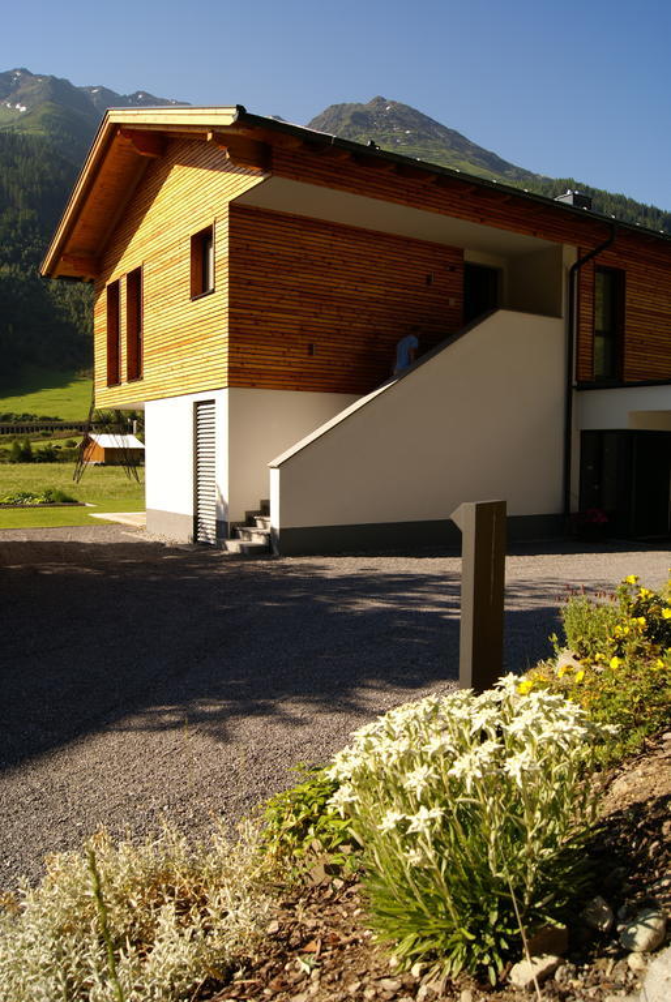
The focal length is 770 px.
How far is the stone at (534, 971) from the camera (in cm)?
210.7
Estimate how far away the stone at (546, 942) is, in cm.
217.8
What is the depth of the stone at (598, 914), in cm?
228.6
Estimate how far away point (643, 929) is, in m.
2.164
